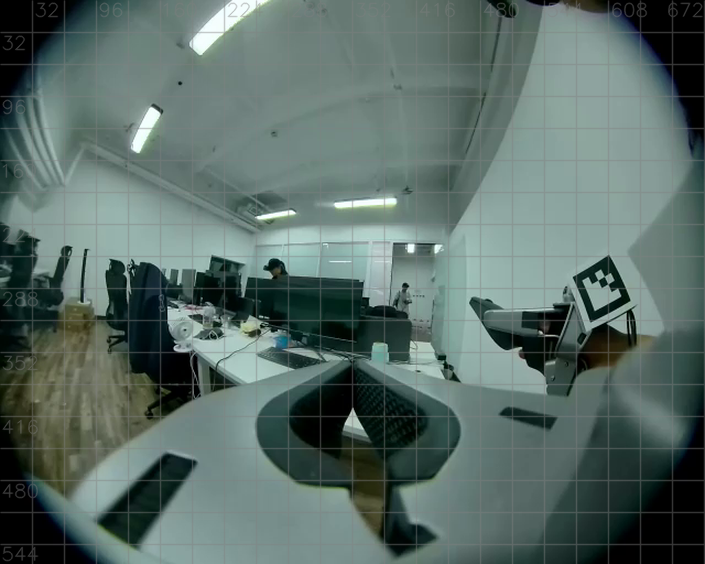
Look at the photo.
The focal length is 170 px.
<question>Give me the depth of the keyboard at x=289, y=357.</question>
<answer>about 0.93 m</answer>
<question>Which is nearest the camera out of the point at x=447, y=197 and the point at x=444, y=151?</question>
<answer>the point at x=444, y=151</answer>
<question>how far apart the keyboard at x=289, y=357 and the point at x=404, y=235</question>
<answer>about 4.04 m</answer>
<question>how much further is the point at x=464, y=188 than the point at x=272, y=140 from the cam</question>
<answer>about 0.68 m</answer>
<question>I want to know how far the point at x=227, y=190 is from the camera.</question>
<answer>about 4.10 m</answer>
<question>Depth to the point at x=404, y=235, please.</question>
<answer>about 4.18 m</answer>
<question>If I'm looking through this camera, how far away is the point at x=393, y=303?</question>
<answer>about 4.06 m</answer>
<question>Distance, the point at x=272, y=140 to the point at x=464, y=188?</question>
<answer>about 4.43 m</answer>
